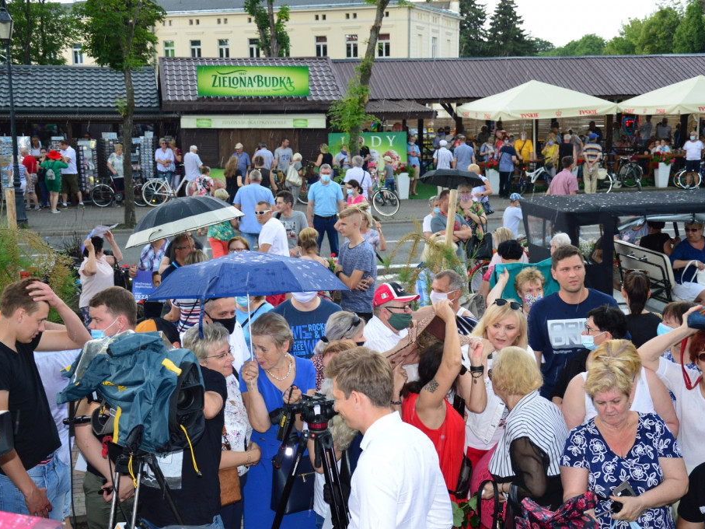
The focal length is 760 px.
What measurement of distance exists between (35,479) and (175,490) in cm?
118

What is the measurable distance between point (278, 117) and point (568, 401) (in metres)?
21.8

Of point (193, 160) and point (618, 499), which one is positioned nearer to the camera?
point (618, 499)

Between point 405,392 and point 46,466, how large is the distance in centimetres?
232

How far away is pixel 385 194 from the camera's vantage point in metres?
21.3

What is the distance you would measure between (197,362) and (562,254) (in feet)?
11.2

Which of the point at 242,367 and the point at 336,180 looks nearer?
the point at 242,367

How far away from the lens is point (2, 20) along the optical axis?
56.6ft

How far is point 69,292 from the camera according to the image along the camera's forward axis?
7573 mm

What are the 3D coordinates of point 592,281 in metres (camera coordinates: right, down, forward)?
(2.76, 0.19, 8.70)

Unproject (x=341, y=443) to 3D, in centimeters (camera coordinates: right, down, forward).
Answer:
(-7, 107, 456)

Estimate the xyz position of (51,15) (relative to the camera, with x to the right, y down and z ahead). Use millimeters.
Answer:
(-18352, -15200, 46518)

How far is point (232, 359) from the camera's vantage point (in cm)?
481

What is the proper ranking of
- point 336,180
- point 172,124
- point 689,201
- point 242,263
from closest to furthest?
point 242,263
point 689,201
point 336,180
point 172,124

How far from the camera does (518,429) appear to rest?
4.24 meters

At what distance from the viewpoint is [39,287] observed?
4565 mm

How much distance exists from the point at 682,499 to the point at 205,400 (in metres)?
2.78

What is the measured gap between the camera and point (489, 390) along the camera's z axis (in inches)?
196

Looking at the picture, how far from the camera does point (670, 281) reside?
351 inches

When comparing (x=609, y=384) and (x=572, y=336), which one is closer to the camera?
(x=609, y=384)

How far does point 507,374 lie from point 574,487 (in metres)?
0.72

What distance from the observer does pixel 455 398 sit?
4.99 metres

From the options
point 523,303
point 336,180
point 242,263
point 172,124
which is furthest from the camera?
point 172,124
